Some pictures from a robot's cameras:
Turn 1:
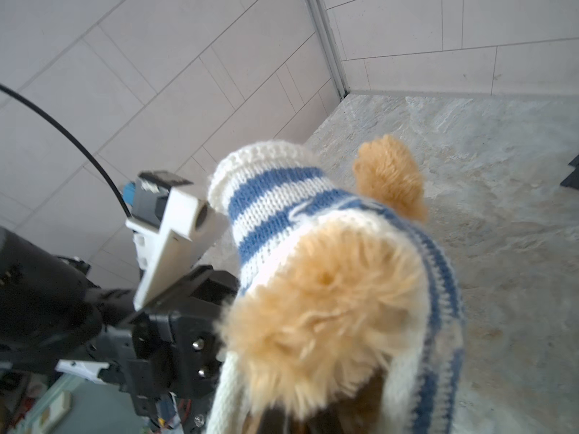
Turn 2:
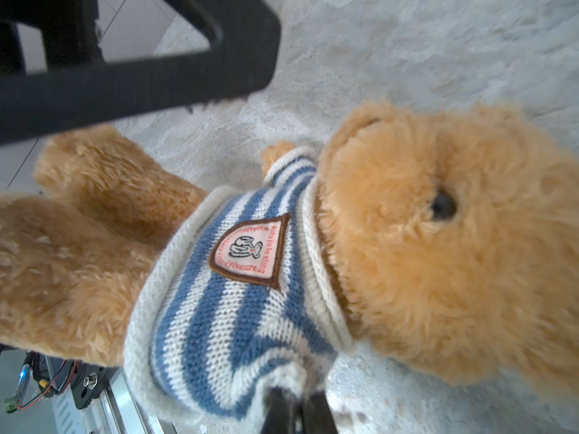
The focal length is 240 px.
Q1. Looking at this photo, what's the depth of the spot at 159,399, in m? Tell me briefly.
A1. Roughly 0.093 metres from the viewpoint.

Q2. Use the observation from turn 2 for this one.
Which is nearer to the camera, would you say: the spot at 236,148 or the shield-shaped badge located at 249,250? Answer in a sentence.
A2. The shield-shaped badge located at 249,250 is nearer the lens.

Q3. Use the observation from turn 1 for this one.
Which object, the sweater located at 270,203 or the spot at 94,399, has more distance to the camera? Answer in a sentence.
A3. The spot at 94,399 is deeper.

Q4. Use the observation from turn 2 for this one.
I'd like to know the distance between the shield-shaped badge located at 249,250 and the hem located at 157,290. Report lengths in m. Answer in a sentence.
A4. The distance is about 0.043 metres.

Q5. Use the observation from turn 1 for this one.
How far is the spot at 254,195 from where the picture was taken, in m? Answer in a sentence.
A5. The spot at 254,195 sits about 0.092 metres away.

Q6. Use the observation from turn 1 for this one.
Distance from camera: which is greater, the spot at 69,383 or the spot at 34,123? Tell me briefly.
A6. Looks like the spot at 69,383.

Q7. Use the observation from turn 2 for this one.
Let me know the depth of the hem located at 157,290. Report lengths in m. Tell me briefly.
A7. About 0.105 metres.

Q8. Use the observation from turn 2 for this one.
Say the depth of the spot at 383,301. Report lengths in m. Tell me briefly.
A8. Around 0.089 metres.

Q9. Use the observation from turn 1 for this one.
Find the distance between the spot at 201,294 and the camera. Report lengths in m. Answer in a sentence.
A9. That's 0.189 metres.

